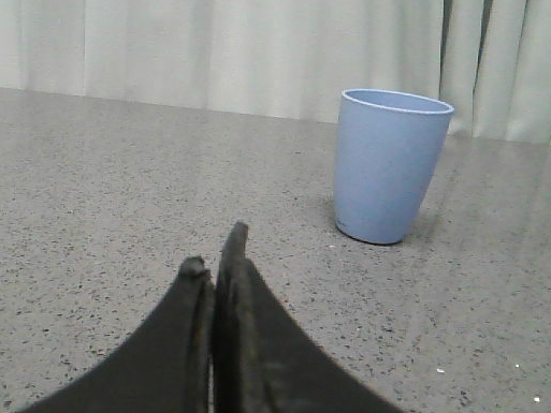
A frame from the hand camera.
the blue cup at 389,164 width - 0.07 m
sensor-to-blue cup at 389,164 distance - 0.37 m
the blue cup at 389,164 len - 0.12 m
